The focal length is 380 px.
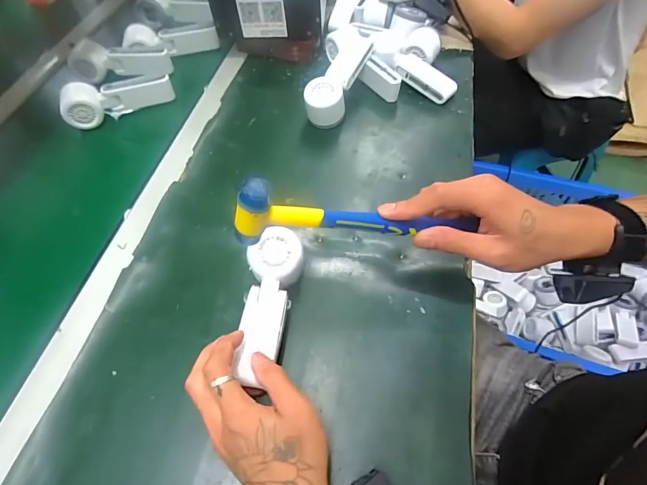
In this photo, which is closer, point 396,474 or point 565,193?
point 396,474

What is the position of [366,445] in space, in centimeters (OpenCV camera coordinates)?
(3.9, 18.5, 34.9)

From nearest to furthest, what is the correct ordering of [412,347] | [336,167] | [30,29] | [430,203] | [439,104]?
1. [430,203]
2. [412,347]
3. [336,167]
4. [439,104]
5. [30,29]

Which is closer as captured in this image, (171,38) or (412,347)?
(412,347)

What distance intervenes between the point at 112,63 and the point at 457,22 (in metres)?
0.622

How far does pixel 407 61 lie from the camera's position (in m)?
0.626

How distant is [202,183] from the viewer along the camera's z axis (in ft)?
1.695

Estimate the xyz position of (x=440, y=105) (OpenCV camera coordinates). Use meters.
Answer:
(0.186, -0.220, 0.613)

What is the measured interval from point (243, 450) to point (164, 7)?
814 millimetres

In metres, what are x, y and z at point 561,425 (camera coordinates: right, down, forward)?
(0.230, 0.177, 0.373)

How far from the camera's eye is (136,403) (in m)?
0.371

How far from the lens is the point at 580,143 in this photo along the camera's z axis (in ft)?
2.840

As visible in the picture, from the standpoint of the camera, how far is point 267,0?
0.597 meters

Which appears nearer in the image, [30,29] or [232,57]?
[232,57]

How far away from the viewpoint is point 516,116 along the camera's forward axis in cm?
83.5

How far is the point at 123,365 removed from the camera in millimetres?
389

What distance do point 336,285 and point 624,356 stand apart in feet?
2.591

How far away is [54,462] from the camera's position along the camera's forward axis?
0.343 m

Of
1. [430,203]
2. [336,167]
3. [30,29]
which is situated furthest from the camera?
[30,29]

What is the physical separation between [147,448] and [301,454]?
160 millimetres

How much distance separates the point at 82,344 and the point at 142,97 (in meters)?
0.401

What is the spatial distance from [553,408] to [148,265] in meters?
0.480

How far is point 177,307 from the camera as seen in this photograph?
0.428m
